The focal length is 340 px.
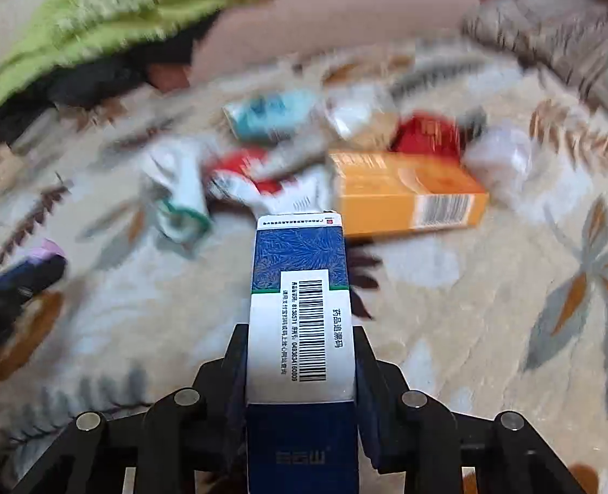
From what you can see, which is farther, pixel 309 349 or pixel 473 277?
pixel 473 277

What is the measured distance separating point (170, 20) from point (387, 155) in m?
0.550

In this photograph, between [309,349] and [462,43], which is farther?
[462,43]

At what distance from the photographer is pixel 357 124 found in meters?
0.203

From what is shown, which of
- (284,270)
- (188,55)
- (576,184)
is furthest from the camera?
(188,55)

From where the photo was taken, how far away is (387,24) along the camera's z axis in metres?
0.517

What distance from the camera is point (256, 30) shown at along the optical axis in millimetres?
519

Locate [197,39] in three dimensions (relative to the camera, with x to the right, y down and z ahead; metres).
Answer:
(-0.201, -0.396, 0.522)

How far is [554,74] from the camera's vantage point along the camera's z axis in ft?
1.098

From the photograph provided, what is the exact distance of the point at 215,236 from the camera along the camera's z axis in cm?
24.2

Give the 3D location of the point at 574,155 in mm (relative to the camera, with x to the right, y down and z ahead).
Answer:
(254, -86, 227)

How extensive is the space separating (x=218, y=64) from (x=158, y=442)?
0.644 meters

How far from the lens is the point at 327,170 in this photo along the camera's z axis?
0.225 m

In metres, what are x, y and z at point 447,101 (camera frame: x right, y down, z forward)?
(0.161, -0.163, 0.323)

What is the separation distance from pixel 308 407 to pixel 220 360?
0.030 m

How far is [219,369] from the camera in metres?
0.092

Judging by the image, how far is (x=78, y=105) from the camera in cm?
48.4

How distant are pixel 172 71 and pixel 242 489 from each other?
67.8 cm

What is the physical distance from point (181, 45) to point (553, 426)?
72.4 centimetres

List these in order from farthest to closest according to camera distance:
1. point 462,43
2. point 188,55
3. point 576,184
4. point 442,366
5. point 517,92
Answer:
point 188,55
point 462,43
point 517,92
point 576,184
point 442,366

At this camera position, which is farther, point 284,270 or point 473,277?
point 473,277

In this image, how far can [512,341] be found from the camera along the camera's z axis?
0.143 metres

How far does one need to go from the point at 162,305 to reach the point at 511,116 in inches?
14.35
